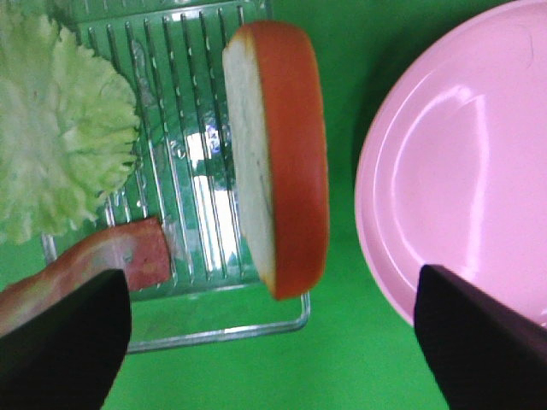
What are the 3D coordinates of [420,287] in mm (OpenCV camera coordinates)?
(42, 28, 118)

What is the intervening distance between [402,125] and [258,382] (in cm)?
19.5

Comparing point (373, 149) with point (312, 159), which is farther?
point (373, 149)

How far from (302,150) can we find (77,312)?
0.072 metres

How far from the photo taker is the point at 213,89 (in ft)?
0.837

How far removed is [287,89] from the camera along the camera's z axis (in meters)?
0.128

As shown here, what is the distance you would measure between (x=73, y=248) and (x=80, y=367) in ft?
0.537

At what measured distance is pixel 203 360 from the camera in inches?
11.31

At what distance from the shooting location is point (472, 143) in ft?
0.845

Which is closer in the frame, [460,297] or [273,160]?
[460,297]

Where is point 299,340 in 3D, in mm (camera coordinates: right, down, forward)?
(19, 104, 286)

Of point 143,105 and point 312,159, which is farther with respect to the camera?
point 143,105

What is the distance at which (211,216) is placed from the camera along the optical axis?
0.268 m

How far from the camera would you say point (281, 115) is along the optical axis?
0.126 meters

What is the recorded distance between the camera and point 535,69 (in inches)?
9.74

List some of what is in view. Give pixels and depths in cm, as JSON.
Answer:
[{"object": "bread", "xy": [282, 153], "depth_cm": 12.5}]

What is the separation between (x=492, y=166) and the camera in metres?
0.261

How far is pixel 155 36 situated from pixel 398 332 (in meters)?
0.244
